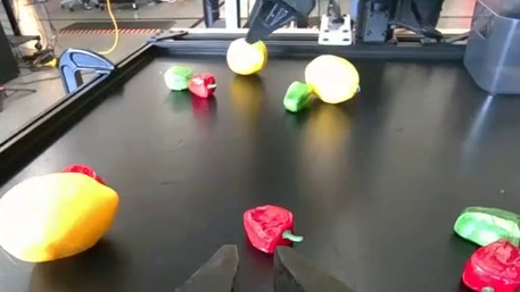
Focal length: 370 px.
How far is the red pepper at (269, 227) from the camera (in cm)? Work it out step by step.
Actual span: about 3.2 cm
Edge pixels: (248, 236), (293, 218)
Span in the image = sqrt((293 - 248)^2 + (236 - 218)^2) = 48 px
Depth = focal length * actual span / span in the image = 370 * 3.2 / 48 = 24.7 cm
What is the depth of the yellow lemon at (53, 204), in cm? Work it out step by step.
Actual span: about 5.5 cm
Edge pixels: (48, 175), (62, 257)
Span in the image = sqrt((62 - 48)^2 + (257 - 175)^2) = 83 px
Depth = focal length * actual span / span in the image = 370 * 5.5 / 83 = 24.5 cm
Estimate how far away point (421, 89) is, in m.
0.451
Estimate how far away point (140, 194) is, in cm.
31.6
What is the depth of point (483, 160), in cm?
32.2
